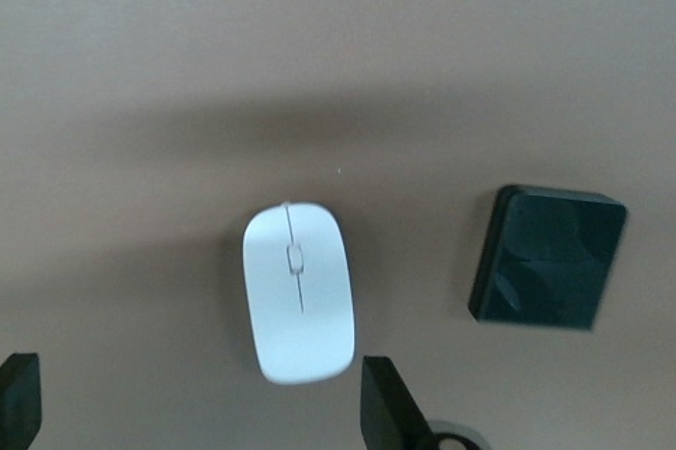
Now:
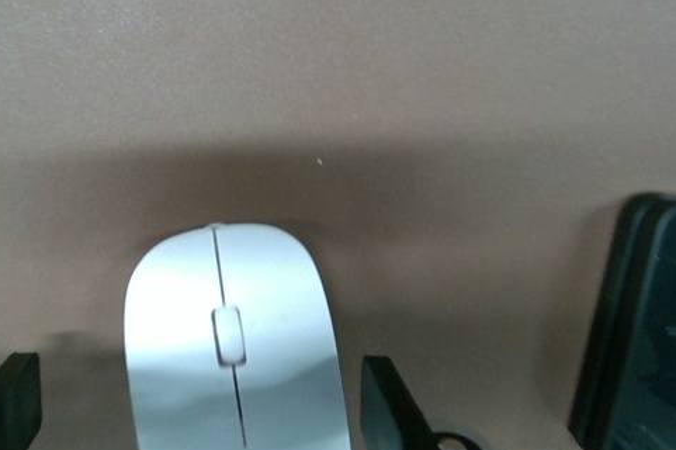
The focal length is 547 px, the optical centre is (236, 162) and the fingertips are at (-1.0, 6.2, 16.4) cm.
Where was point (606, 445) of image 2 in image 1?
[482, 307]
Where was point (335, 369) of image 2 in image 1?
[346, 276]
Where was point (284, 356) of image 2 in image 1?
[319, 265]
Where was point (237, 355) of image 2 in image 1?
[299, 266]
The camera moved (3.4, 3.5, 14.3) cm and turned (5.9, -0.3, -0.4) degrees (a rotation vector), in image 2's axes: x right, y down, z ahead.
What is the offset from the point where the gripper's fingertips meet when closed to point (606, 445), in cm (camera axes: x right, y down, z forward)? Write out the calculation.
Match in image 1: (482, 307)
Lens distortion: small
Corrected for the turn = (482, 307) rotated by (-5.9, 0.3, 0.4) degrees = (493, 371)
Disparity in x = 493 - 606 = -113 px
Pixels from centre = 493 - 236 = 257 px
Depth = (focal length × move right - pixels from centre × move ahead) / disparity = (547 × 3.4 - 257 × 14.3) / (-113) = (1859.8 - 3675.1) / (-113) = -1815.3 / (-113) = 16.1 cm
Right of the camera = (x - centre x) × depth / focal length = (606 - 236) × 16.1 / 547 = 10.9 cm
Down from the camera = (y - centre y) × depth / focal length = (445 - 162) × 16.1 / 547 = 8.3 cm
Offset = (right, down, depth) - fingertips = (10.9, 8.3, 16.1) - (-1.0, 6.2, 16.4) = (11.9, 2.1, -0.3) cm
Would the fingertips close on that exact spot? no
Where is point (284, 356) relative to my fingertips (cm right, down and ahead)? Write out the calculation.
Match in image 1: (319, 265)
Lens distortion: small
Corrected for the turn = (319, 265) rotated by (-5.9, 0.3, 0.4) degrees = (323, 325)
Disparity in x = 323 - 284 = 39 px
Pixels from centre = 323 - 236 = 87 px
Depth = (focal length × move right - pixels from centre × move ahead) / disparity = (547 × 3.4 - 87 × 14.3) / 39 = (1859.8 - 1244.1) / 39 = 615.7 / 39 = 15.8 cm
Right of the camera = (x - centre x) × depth / focal length = (284 - 236) × 15.8 / 547 = 1.4 cm
Down from the camera = (y - centre y) × depth / focal length = (356 - 162) × 15.8 / 547 = 5.6 cm
Offset = (right, down, depth) - fingertips = (1.4, 5.6, 15.8) - (-1.0, 6.2, 16.4) = (2.4, -0.6, -0.6) cm
Would the fingertips close on that exact spot? maybe
